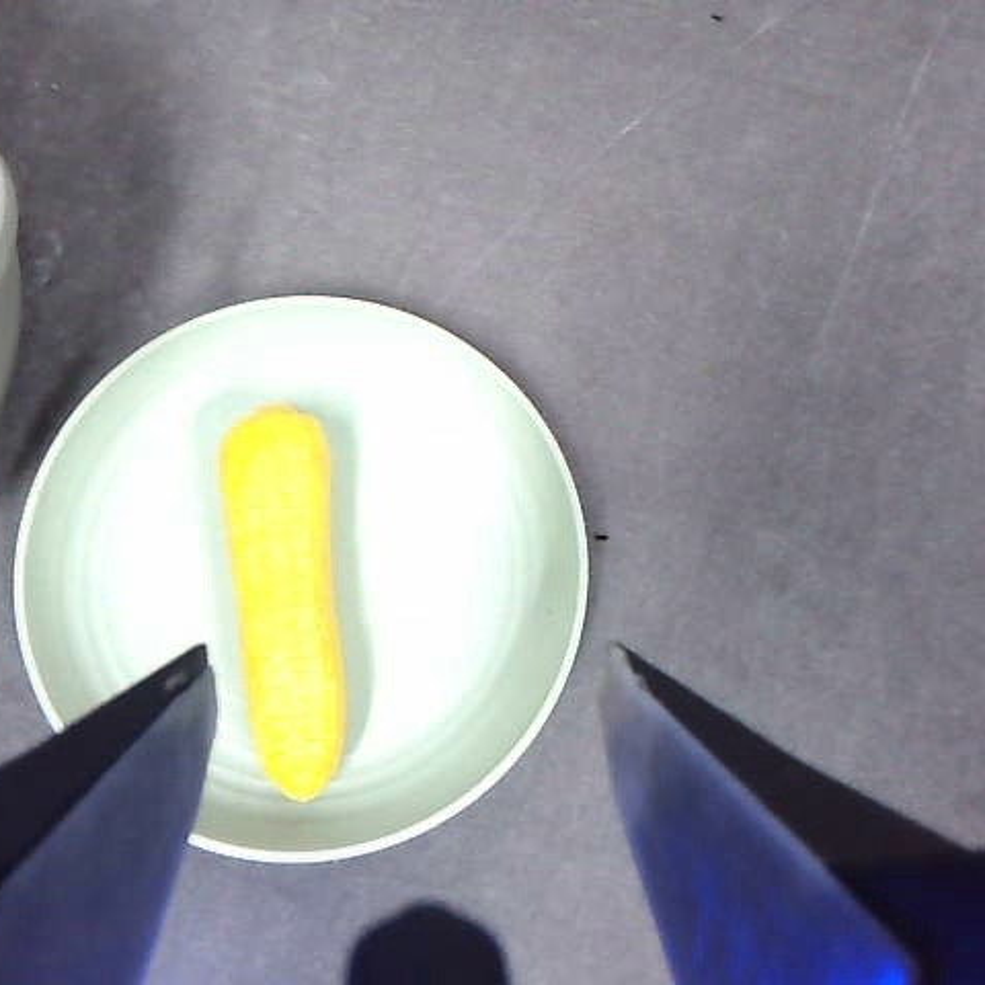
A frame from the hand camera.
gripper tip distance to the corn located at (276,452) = 19.9 centimeters.
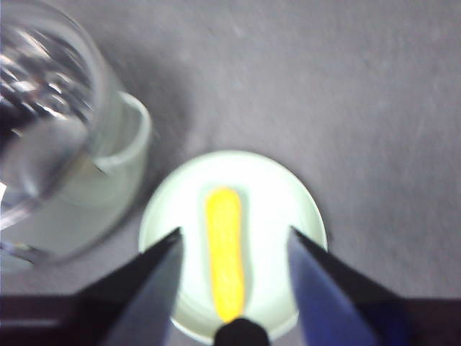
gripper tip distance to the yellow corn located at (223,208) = 21.6 centimeters.
